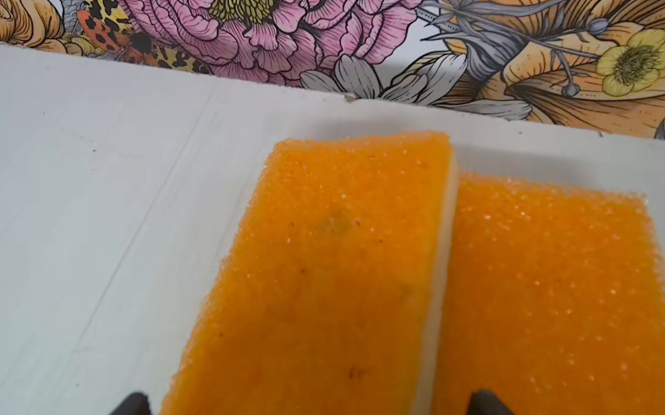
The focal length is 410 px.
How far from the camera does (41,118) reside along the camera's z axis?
0.195 m

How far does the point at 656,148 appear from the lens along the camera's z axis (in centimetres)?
18.5

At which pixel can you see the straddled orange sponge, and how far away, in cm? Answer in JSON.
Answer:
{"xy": [305, 300], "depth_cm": 12.5}

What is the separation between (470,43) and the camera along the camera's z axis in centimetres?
38.6

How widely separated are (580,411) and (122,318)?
14.4 centimetres

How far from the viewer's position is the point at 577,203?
0.147 m

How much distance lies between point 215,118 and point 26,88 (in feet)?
0.362

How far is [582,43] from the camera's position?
1.206 feet

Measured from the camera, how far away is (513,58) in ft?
1.277

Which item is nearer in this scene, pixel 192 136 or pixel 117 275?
pixel 117 275

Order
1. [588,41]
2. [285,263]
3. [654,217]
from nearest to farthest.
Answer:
[285,263] < [654,217] < [588,41]

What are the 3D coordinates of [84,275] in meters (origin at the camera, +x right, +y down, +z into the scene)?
(-0.096, 0.024, 0.151)

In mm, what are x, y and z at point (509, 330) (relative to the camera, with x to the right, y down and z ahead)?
(51, 34, 126)

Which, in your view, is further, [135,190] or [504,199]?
[135,190]

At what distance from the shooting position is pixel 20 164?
180 mm

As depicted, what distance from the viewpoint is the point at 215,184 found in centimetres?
17.4

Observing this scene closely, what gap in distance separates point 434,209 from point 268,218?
5.8 cm

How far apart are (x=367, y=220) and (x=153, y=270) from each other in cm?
8.3
